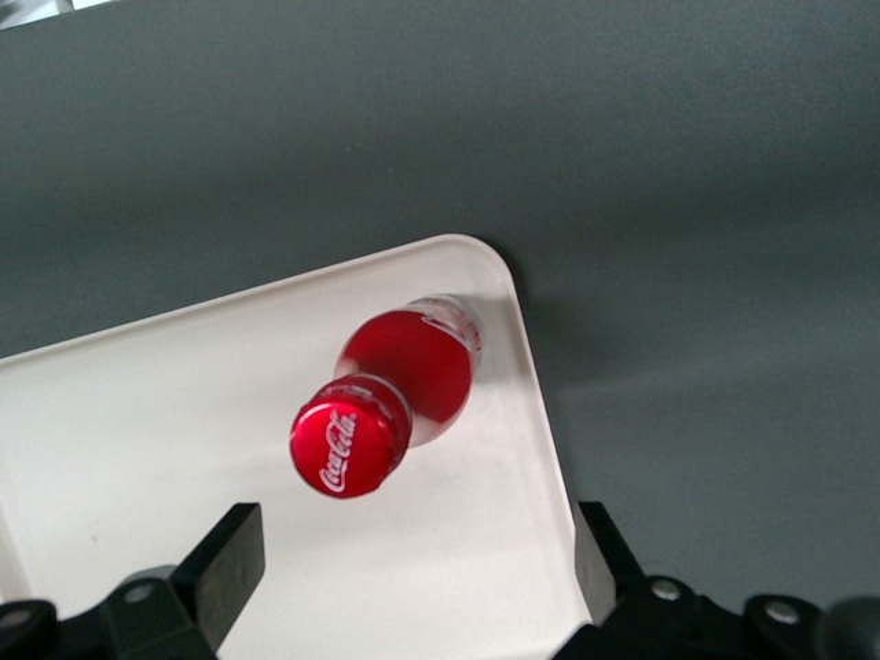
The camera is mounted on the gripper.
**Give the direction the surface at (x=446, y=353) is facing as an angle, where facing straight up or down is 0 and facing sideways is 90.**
65°

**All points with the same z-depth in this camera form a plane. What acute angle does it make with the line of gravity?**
81°

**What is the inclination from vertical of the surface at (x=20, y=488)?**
89°

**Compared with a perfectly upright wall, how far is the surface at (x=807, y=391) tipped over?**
90°

